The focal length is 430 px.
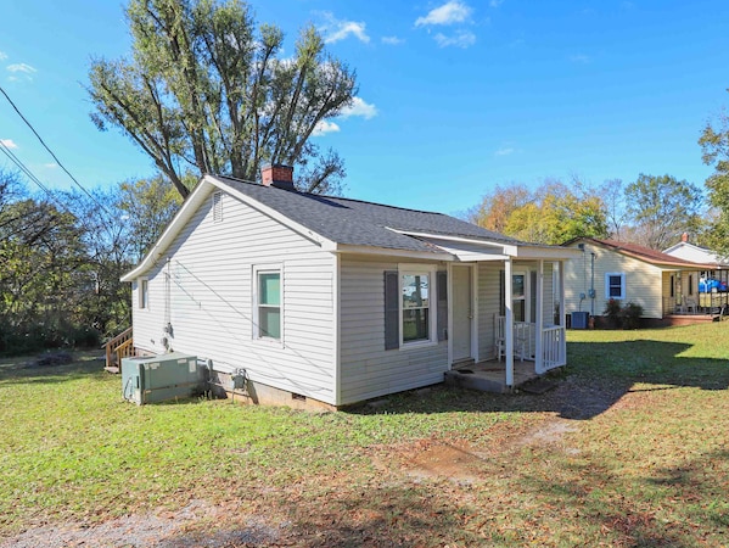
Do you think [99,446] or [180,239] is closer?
[99,446]

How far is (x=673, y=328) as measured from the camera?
18174 mm

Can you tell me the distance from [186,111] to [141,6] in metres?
4.46

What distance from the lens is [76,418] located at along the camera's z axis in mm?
7811

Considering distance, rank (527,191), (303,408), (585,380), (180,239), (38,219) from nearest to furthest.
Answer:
(303,408), (585,380), (180,239), (38,219), (527,191)

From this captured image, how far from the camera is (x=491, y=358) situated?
9700 mm

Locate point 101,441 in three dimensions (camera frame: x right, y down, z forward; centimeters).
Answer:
(-383, 244, 630)

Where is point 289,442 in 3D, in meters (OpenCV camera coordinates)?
(-1.01, 2.26, 5.77)

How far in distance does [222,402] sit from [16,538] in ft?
16.6

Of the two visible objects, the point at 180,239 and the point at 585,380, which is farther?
the point at 180,239

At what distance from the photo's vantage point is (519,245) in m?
7.66

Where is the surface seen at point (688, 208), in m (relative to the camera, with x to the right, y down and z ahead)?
(39.54, -7.95, 51.82)

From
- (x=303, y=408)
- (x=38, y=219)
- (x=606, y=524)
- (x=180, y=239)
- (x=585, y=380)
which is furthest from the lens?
(x=38, y=219)

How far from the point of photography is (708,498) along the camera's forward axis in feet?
12.5

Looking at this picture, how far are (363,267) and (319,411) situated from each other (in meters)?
2.45

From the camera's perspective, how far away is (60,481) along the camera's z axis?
4853mm

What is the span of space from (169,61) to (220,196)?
1322 centimetres

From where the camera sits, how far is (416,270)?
795 centimetres

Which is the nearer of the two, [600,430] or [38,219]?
[600,430]

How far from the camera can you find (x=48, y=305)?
59.4 ft

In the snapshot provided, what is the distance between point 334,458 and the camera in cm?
516

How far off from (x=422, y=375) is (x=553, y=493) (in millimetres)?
3978

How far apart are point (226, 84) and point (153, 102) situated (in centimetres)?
334
